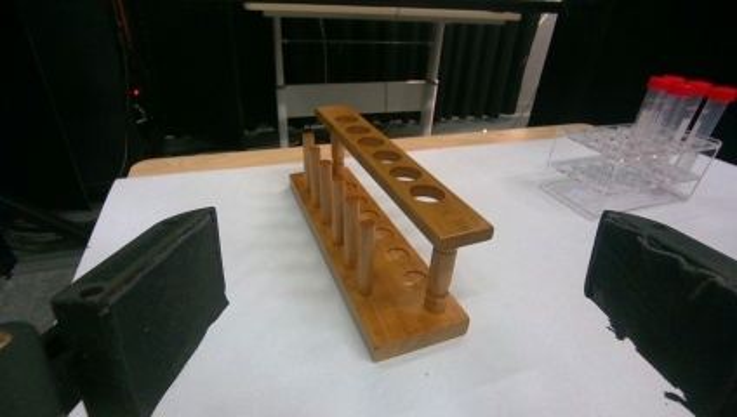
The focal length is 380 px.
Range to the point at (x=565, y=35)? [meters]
Estimated at 1.408 m.
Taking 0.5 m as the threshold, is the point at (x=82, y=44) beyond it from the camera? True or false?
True
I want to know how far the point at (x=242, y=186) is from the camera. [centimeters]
41.0 cm, roughly.
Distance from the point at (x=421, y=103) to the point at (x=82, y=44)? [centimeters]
The distance is about 139.6 cm.
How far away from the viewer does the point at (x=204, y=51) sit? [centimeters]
Depth: 154.6 cm.
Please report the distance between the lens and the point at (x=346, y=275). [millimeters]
The camera is 274 mm from the point at (x=346, y=275).
